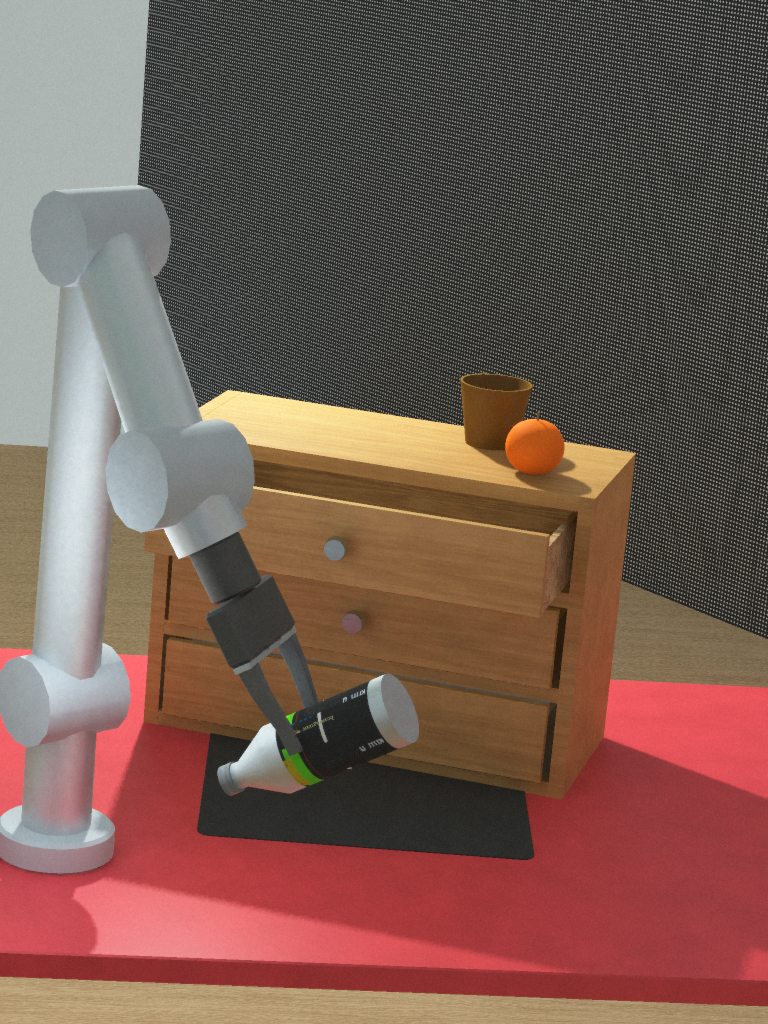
How far back from the lens is the cup @ <492, 408>? A rough figure will do.
~3.4 m
How far is the spot at pixel <455, 943> from where the picture was taken? A rough figure will do.
~3.0 m
Distance from camera to the spot at pixel <676, 142> minus distance to the spot at pixel <136, 690>: what is it? A rough figure will do.
~3.3 m
Report the depth difference of the spot at pixel <734, 408> with respect to the spot at pixel <88, 291>. A rough figure will do.
~4.0 m
